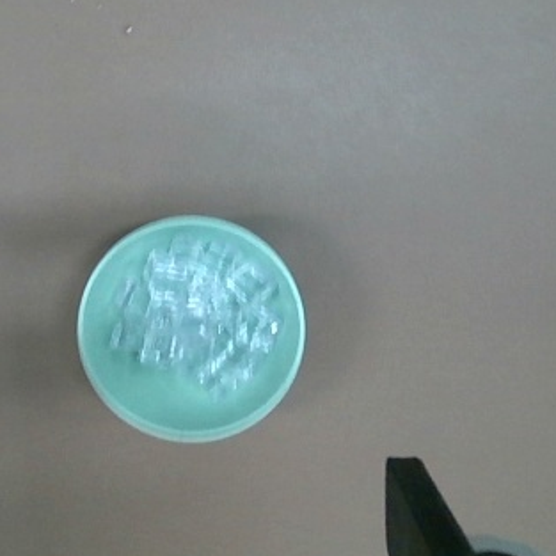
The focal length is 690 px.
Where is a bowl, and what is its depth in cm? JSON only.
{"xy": [164, 405], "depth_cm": 43.3}
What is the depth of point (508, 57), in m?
0.440
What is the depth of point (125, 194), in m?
0.451
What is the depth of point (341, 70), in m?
0.441
